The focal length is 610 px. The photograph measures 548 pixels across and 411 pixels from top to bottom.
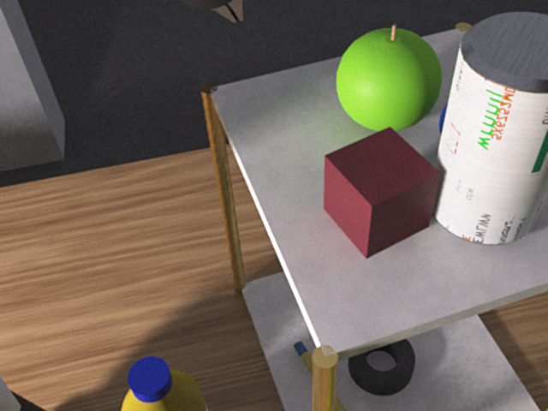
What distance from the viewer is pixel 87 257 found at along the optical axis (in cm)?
74.2

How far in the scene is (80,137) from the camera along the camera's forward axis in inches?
80.52

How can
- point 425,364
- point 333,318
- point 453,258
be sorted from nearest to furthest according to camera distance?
1. point 333,318
2. point 453,258
3. point 425,364

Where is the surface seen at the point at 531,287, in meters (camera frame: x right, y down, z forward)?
(0.147, 0.047, 0.350)

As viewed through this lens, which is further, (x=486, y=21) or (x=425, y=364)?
(x=425, y=364)

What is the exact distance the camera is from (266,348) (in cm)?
63.8

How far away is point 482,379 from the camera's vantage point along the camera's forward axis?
603mm

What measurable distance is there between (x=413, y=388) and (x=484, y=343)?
3.63 inches

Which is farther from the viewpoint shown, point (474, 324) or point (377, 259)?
point (474, 324)

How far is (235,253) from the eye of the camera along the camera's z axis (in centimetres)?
63.9

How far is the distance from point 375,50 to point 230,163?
1.507ft

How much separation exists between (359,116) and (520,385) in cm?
34.9

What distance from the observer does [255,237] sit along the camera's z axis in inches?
29.54

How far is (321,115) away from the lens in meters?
0.459

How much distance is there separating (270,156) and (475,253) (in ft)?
0.504

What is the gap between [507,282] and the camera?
352mm

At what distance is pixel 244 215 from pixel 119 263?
0.537ft

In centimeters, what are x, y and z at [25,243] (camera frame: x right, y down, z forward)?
(-31.0, 4.7, 76.2)

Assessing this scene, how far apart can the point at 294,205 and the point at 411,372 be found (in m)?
0.278

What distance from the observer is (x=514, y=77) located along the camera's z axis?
0.284m

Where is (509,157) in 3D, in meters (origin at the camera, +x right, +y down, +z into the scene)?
(0.121, -0.024, 0.313)

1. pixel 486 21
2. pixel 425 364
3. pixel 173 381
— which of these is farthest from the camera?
pixel 425 364
